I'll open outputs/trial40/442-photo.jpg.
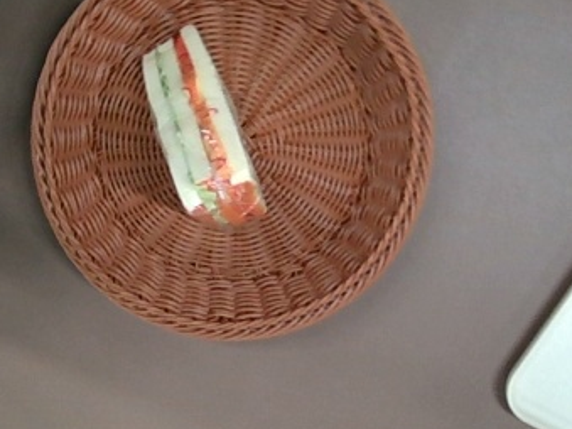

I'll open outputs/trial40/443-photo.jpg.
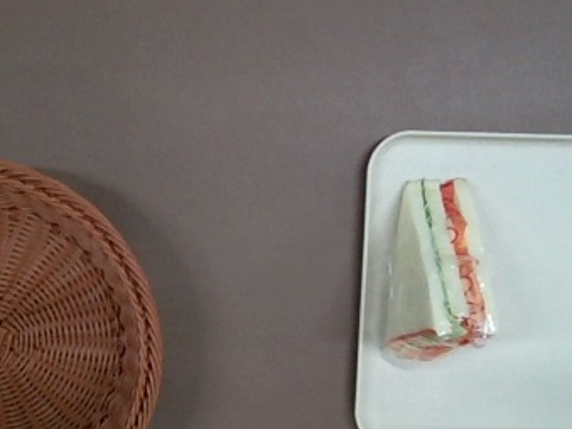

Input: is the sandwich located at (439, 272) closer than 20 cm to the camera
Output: No
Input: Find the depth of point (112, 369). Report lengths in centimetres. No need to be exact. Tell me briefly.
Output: Depth: 53 cm.
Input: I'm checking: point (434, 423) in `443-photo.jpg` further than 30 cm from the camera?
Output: Yes
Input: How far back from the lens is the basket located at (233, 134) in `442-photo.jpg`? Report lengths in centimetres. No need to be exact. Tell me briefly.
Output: About 43 cm.
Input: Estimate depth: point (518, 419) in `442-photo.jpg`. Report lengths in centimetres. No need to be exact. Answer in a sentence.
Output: Its depth is about 60 cm.
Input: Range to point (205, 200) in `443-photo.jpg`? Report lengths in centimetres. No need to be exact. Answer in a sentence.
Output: I'd say 54 cm.
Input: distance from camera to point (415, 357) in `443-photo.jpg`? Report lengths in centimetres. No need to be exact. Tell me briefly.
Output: 55 cm or so.
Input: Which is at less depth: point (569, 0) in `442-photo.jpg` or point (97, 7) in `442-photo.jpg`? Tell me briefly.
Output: Looks like point (97, 7) in `442-photo.jpg`.
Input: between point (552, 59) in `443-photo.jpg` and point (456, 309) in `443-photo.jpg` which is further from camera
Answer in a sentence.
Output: Point (552, 59) in `443-photo.jpg` lies farther out.
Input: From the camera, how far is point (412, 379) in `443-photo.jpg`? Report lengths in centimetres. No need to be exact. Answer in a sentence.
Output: It's about 56 cm away.
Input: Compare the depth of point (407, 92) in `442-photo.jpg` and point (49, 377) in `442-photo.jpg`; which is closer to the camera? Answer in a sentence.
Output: Pretty sure it's point (407, 92) in `442-photo.jpg`.
